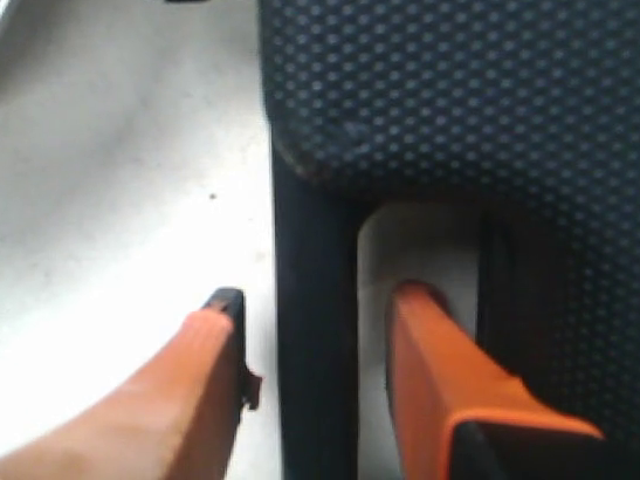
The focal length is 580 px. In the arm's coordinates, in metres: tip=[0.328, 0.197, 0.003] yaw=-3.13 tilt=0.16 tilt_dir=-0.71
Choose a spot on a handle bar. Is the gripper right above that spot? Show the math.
Handle bar: at (314, 385)
Spot straight below the gripper: (318, 328)
Error right in the image ≈ 0.001 m
Error up in the image ≈ -0.006 m
Image right, in the arm's axes = (cos(yaw), sin(yaw)) = (cos(-3.13), sin(-3.13)) = (-1.000, -0.012)
Image up, in the arm's axes = (-sin(yaw), cos(yaw)) = (0.012, -1.000)
Move = error right · image right + error up · image up = 0.001 · (-1.000, -0.012) + (-0.006) · (0.012, -1.000) = (-0.001, 0.006) m
New position = tip + move = (0.328, 0.197) + (-0.001, 0.006) = (0.327, 0.203) m
Length of the move = √((-0.001)² + 0.006²) = 0.006 m
Lined up (within 0.02 m)? 0.006 < 0.02, so yes
